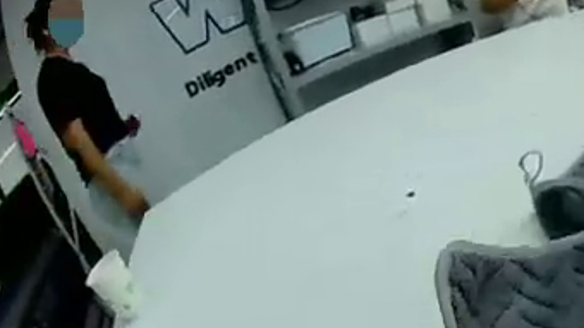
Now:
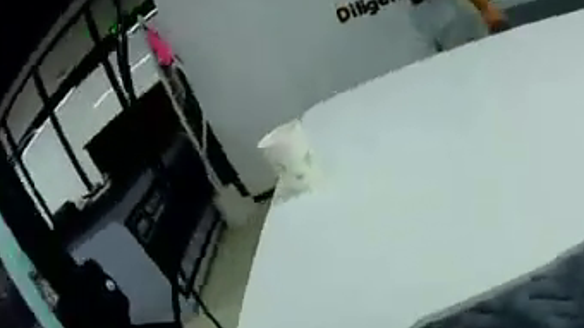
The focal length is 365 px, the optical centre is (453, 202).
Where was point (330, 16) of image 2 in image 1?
[180, 91]
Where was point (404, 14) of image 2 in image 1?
[250, 83]
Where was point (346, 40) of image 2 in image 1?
[198, 114]
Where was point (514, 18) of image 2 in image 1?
[356, 77]
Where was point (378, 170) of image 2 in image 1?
[187, 297]
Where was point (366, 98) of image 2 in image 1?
[192, 200]
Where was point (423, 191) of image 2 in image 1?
[217, 324]
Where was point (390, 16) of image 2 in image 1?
[237, 85]
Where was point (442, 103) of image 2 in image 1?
[247, 209]
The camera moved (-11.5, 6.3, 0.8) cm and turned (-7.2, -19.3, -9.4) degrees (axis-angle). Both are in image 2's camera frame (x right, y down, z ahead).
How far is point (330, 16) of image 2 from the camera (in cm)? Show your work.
Match in image 1: (180, 91)
Lens distortion: too large to triangulate
Estimated depth: about 212.8 cm
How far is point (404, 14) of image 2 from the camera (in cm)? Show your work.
Match in image 1: (250, 83)
Lens distortion: too large to triangulate
Estimated depth: about 227.7 cm
